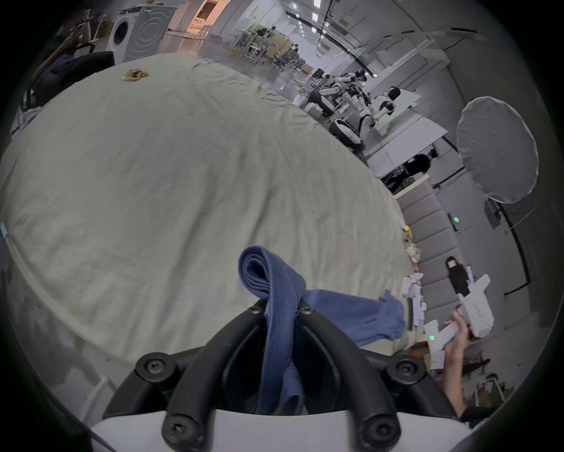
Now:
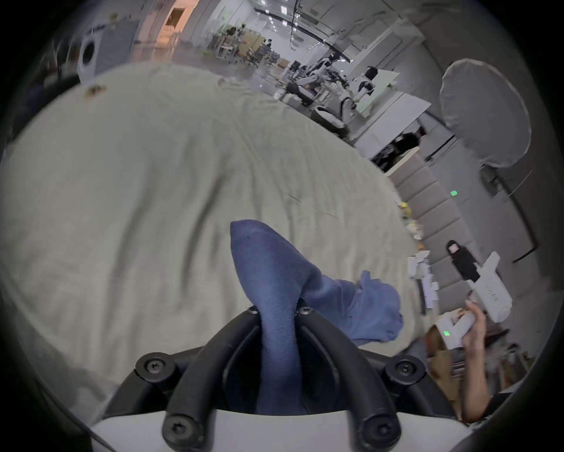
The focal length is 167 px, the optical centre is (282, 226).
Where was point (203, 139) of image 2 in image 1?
[251, 152]
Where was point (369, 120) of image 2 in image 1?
[385, 138]
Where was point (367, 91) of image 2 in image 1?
[388, 111]
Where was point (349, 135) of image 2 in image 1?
[364, 151]
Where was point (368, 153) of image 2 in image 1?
[380, 171]
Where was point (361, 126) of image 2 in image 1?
[377, 144]
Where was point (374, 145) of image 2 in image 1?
[387, 164]
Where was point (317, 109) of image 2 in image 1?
[337, 121]
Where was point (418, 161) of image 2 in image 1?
[426, 188]
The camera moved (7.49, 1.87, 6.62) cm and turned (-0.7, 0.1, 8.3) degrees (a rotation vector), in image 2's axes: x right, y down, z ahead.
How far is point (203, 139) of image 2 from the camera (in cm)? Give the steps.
Same point in image 1: (251, 152)
Lens distortion: too large to triangulate
Depth by eye ≈ 31.8 cm
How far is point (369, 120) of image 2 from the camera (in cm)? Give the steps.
Same point in image 1: (385, 138)
Lens distortion: too large to triangulate
Depth by eye ≈ 278.1 cm
